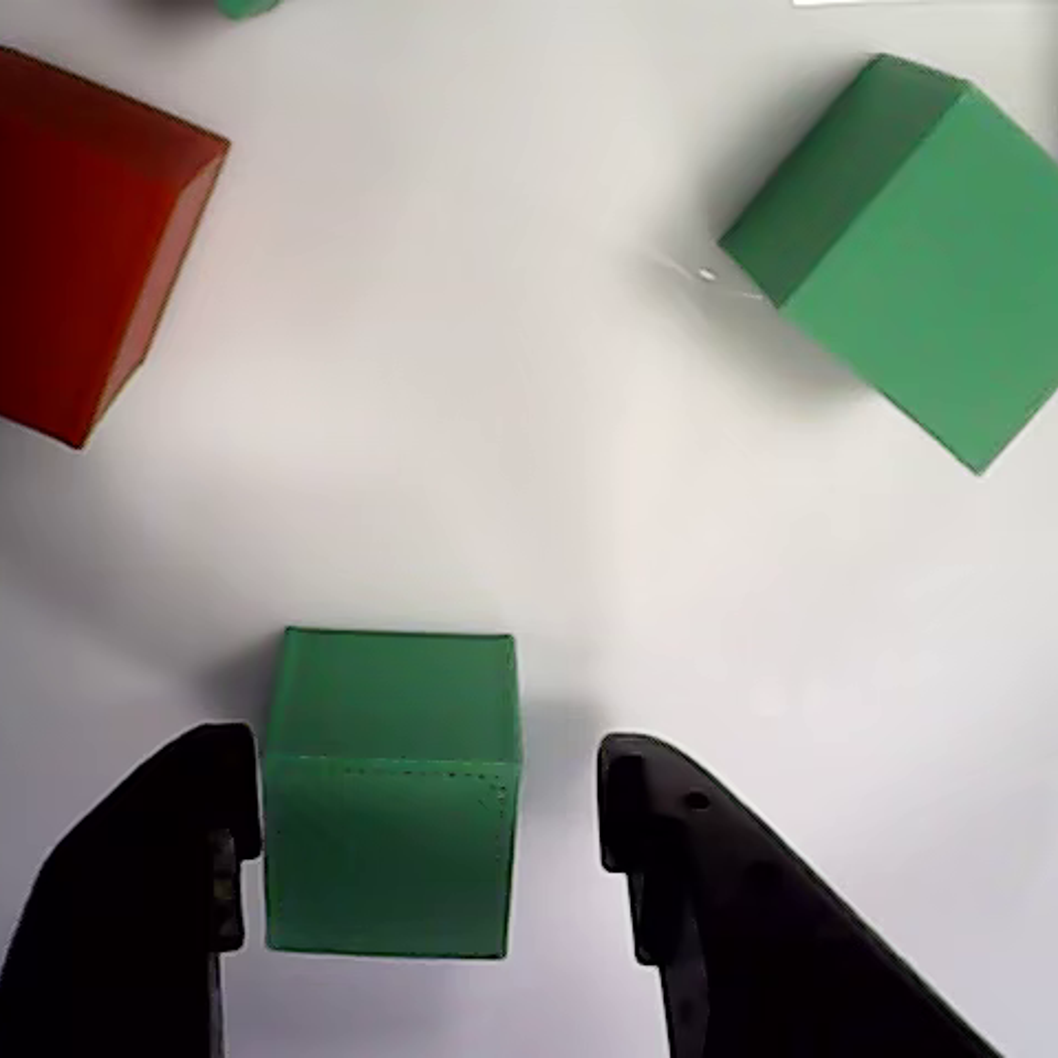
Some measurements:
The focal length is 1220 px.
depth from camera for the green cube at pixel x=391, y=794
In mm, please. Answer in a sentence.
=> The distance between the lens and the green cube at pixel x=391, y=794 is 96 mm.
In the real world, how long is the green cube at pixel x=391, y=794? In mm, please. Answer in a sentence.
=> From one end to the other, the green cube at pixel x=391, y=794 is roughly 29 mm.
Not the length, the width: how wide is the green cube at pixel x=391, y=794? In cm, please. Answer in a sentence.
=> The width across the green cube at pixel x=391, y=794 works out to 2.1 cm.
